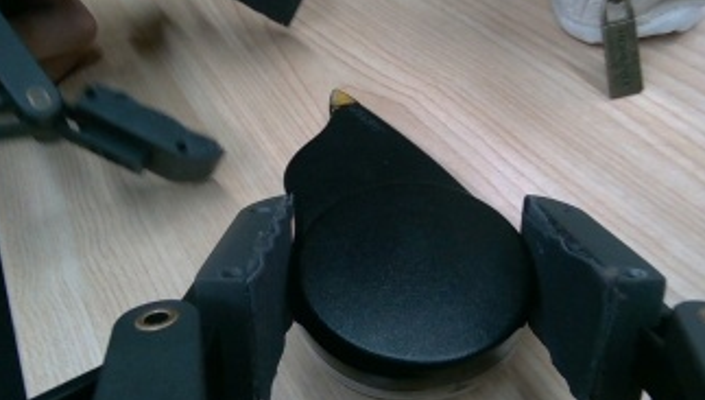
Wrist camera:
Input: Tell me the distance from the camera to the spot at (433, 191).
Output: Approximately 96 millimetres.
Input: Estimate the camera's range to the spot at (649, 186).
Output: 121 millimetres.
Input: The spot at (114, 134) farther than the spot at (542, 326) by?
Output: 51 millimetres.
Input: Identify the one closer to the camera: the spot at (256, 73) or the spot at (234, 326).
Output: The spot at (234, 326) sits closer.
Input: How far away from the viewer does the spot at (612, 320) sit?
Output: 65 millimetres.
